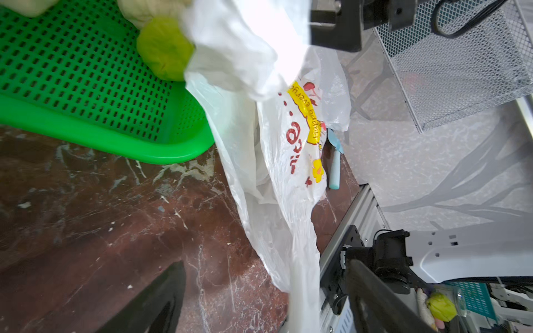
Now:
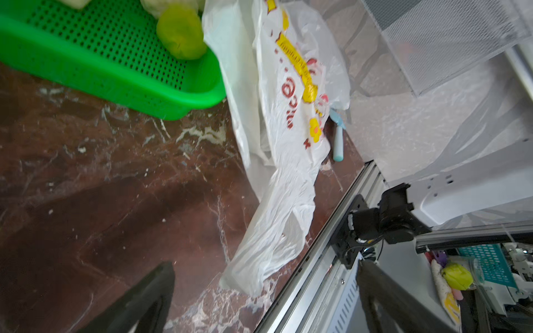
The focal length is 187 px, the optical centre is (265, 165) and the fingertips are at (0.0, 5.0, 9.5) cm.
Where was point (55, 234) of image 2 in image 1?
out of view
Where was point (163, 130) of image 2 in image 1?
[138, 168]
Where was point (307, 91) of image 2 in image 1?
[312, 132]
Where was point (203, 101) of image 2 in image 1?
[185, 156]
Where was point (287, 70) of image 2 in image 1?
[292, 114]
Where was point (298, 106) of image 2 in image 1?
[302, 149]
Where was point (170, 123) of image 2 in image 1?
[147, 165]
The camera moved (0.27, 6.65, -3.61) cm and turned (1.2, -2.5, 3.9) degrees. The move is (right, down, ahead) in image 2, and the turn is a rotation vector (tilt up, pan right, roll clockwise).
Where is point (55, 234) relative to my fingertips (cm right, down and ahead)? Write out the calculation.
In image 1: out of view, so can't triangulate
Depth by eye ~ 17.6 cm
Right of the camera ~ -19.8 cm
Down from the camera ~ 6.1 cm
From the fingertips = (right, down, depth) - fingertips = (-19.8, 6.1, 17.6) - (0.0, 5.0, 9.5) = (-19.8, 1.1, 8.1) cm
Would closing now pinch that exact spot? no
